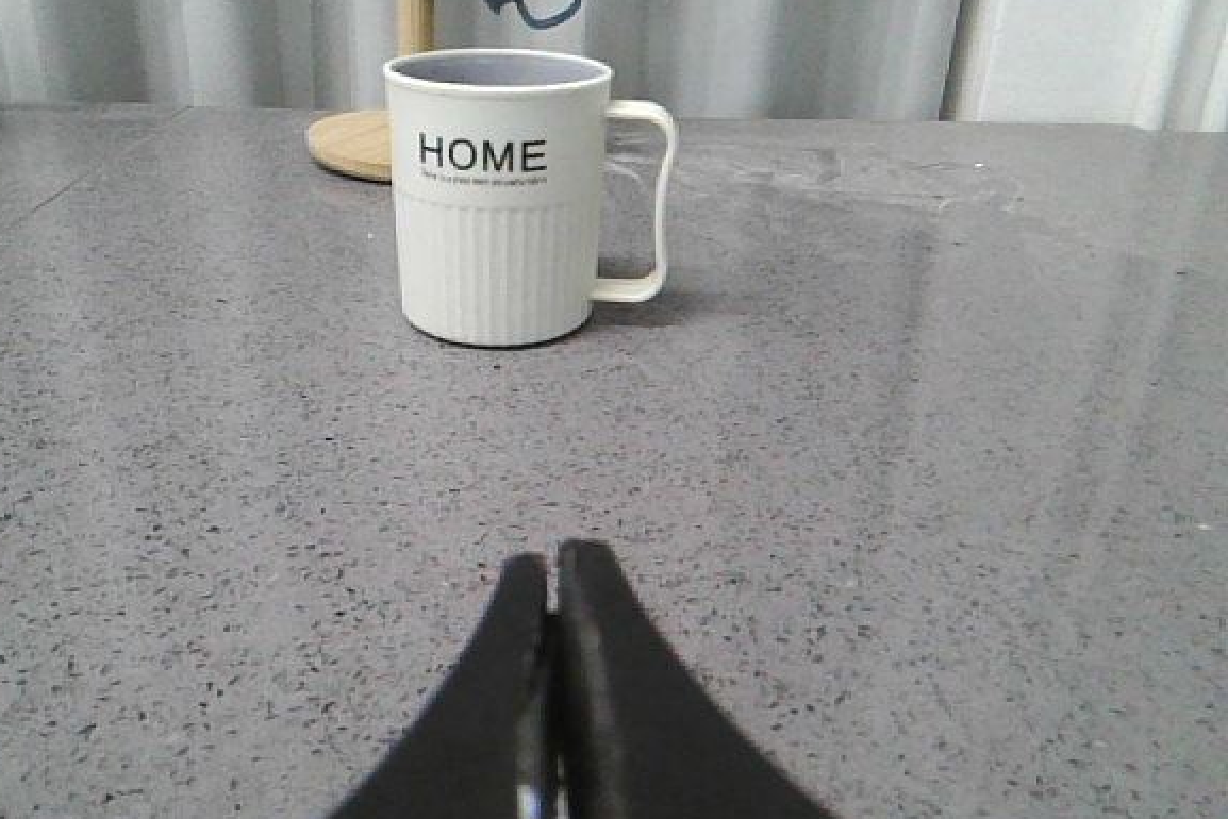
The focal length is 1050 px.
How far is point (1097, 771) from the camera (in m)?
0.216
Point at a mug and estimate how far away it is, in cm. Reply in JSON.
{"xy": [496, 128], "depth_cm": 35.4}
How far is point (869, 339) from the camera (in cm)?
41.3
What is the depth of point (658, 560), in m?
0.277
